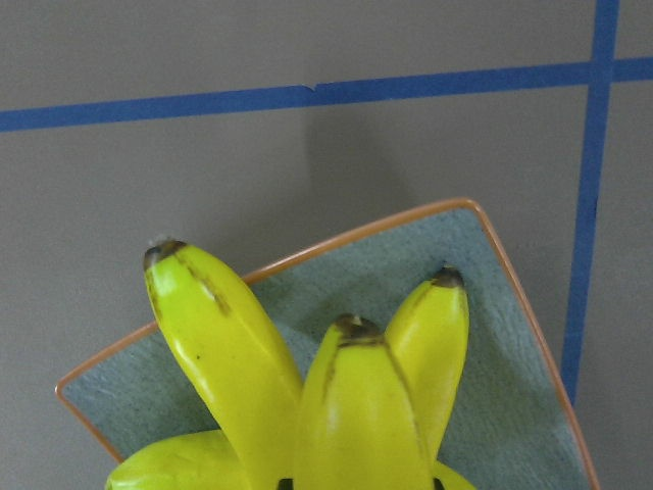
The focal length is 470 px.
Prompt: Say the depth of the spot at pixel (449, 321).
Response: Along the camera's viewing axis, the spot at pixel (449, 321) is 7.3 inches out.

Prompt: Find the real distance, not the image one, between the spot at pixel (566, 243) and the spot at pixel (569, 429).
Response: The spot at pixel (566, 243) and the spot at pixel (569, 429) are 3.6 inches apart.

Prompt: Of the spot at pixel (569, 429) and the spot at pixel (632, 378), which is a longer way from the camera?
Response: Between the spot at pixel (569, 429) and the spot at pixel (632, 378), the more distant from the lens is the spot at pixel (632, 378).

Prompt: Estimate depth: the spot at pixel (566, 243).
Response: Relative to the camera, the spot at pixel (566, 243) sits at a depth of 9.8 inches.

Prompt: Work out how far the spot at pixel (300, 89) is from the camera's viewpoint.
Response: Seen from the camera, the spot at pixel (300, 89) lies at a depth of 9.1 inches.

Prompt: The spot at pixel (300, 89) and the spot at pixel (479, 473): distance?
Response: From the spot at pixel (300, 89) to the spot at pixel (479, 473) it is 8.6 inches.

Prompt: Checking: how far is the spot at pixel (479, 473) from my camera right now?
Response: The estimated depth of the spot at pixel (479, 473) from the camera is 9.9 inches.

